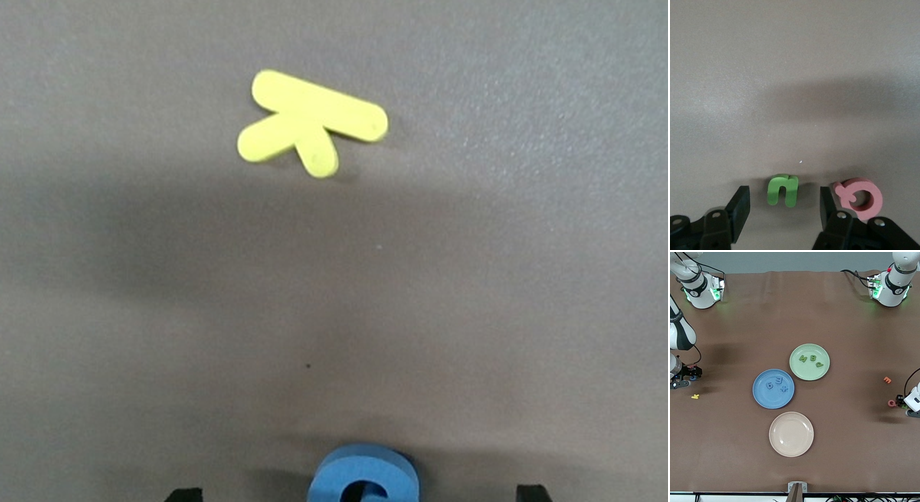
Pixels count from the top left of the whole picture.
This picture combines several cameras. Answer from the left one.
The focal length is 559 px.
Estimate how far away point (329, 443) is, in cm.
16.1
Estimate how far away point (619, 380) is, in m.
0.156
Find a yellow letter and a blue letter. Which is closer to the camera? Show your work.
Yellow letter: pixel (312, 123), depth ≈ 13.5 cm
Blue letter: pixel (364, 498), depth ≈ 15.7 cm
Depths: 13.5 < 15.7
Closer to the camera: yellow letter
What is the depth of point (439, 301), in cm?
15.2
